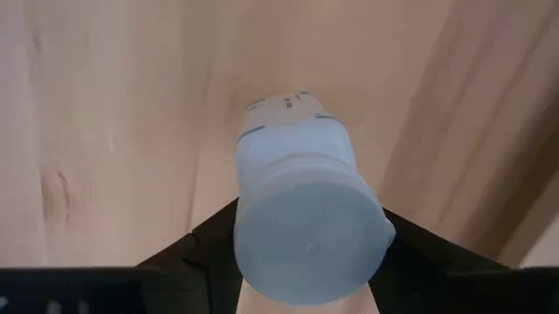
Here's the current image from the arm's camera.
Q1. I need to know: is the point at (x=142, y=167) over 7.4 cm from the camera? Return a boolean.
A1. True

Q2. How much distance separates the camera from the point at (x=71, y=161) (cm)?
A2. 16.4 cm

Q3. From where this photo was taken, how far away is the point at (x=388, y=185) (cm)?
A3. 17.5 cm

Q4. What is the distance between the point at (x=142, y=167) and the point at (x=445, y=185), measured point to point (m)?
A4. 0.185 m

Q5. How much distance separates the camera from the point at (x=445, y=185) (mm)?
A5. 176 mm

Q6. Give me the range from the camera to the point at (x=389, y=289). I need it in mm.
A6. 77 mm

